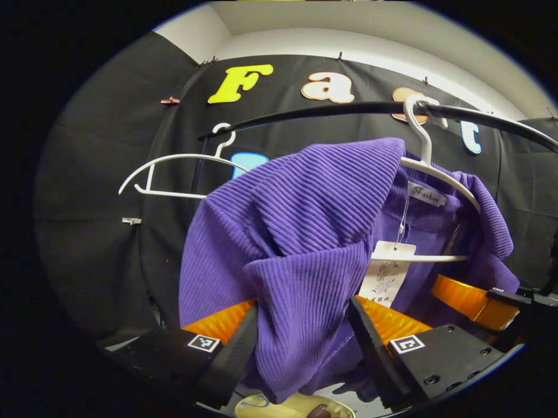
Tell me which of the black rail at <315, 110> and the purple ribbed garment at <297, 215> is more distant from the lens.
black rail

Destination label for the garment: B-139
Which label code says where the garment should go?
The garment should go to B-139.

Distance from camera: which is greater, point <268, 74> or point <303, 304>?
point <268, 74>

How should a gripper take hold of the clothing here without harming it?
Pinch a fold of the fabric gently and move it slowly, keeping clear of the paper tag so it doesn't tear.

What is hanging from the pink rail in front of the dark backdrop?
The rail is black rather than pink, and a garment and an empty hanger are on it.

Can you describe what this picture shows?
A purple ribbed garment with a paper tag hangs on a white hanger from a black rail, with gripper fingers near it, an empty white hanger beside it, and colourful letters on a dark backdrop behind.

